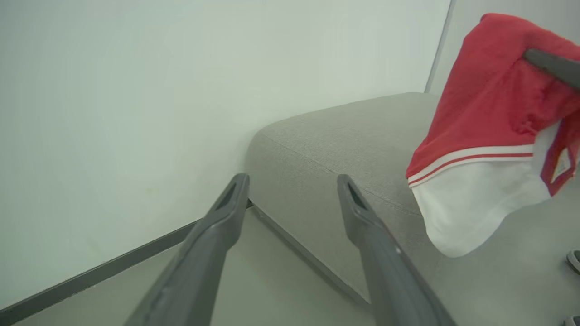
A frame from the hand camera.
- what depth is the spot at pixel 448,251 at
- Approx. 10.8 inches.
- The spot at pixel 175,221 and the spot at pixel 160,21: which is further from the camera?
- The spot at pixel 175,221.
- Tell which is farther away: the spot at pixel 72,233 or the spot at pixel 353,80.
- The spot at pixel 353,80.
- For the log: distance between the spot at pixel 65,299 and the spot at pixel 185,71?
- Approx. 24.1 inches.
- Give an estimate of the distance between the spot at pixel 353,80 and the spot at pixel 448,251.
- Approx. 32.1 inches.
- Give me the range from the camera to the spot at pixel 185,71.
- Approx. 19.3 inches.
